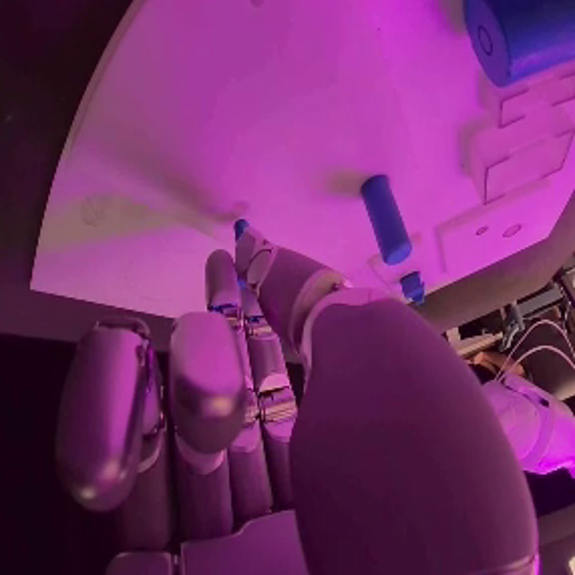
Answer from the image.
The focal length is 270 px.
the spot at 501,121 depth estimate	10.9cm.
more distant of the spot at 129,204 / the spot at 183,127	The spot at 129,204.
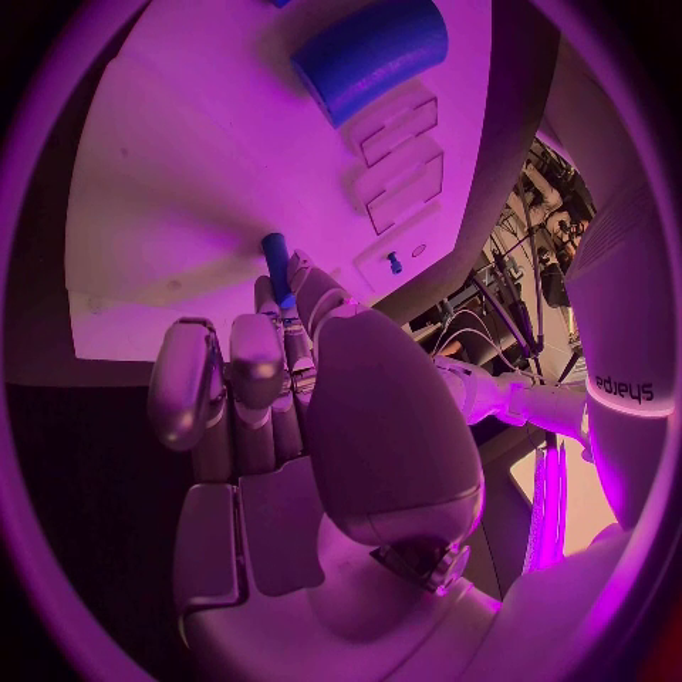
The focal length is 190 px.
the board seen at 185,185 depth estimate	6.9cm.
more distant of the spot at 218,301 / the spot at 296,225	The spot at 218,301.
